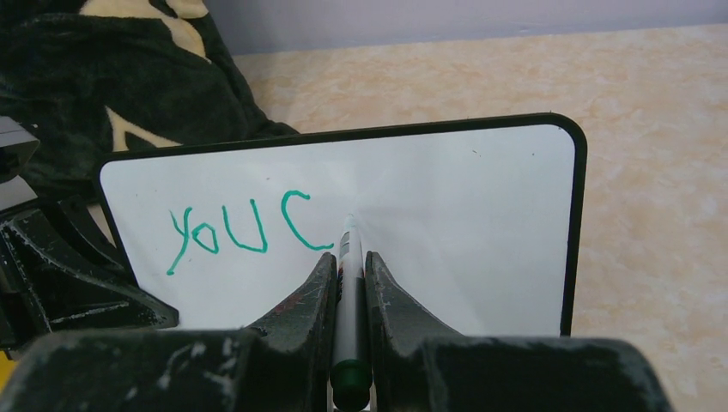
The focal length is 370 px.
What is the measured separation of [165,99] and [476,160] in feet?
1.17

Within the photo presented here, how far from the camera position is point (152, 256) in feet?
0.86

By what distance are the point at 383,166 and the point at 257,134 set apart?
0.32 metres

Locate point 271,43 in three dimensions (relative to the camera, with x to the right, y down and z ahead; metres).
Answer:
(-0.156, -0.278, 0.621)

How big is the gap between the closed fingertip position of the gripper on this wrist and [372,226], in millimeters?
74

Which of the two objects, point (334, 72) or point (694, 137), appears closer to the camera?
point (694, 137)

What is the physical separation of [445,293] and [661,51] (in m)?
0.48

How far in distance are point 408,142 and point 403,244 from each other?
6.1 cm

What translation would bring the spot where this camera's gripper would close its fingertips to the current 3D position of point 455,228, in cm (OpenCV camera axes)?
(5.6, -0.9, 6.4)

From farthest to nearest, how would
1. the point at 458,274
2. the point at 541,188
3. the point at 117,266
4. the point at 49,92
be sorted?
the point at 49,92 > the point at 117,266 > the point at 458,274 > the point at 541,188

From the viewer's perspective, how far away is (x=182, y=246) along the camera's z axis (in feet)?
0.83

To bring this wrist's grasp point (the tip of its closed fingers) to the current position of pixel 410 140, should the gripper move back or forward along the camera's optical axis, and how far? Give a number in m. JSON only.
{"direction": "forward", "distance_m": 0.051}

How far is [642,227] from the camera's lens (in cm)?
34.6

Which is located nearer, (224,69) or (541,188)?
(541,188)

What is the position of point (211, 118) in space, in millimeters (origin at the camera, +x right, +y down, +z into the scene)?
(-178, -104, 430)

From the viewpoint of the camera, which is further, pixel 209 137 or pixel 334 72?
pixel 334 72

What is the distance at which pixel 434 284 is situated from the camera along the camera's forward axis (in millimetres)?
229

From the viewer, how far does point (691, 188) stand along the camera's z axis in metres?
0.36

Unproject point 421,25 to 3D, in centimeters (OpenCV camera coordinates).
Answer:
(8.6, -27.7, 55.8)

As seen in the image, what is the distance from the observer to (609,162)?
0.39 meters

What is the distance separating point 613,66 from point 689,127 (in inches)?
4.87

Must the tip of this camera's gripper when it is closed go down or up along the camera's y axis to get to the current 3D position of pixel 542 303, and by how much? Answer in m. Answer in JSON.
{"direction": "down", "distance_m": 0.036}

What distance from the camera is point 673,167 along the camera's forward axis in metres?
0.38

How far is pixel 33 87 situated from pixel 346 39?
0.41 metres

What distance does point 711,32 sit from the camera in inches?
18.79

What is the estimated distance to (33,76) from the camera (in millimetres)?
343

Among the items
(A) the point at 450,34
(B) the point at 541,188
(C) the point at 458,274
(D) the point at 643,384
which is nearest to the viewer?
(D) the point at 643,384
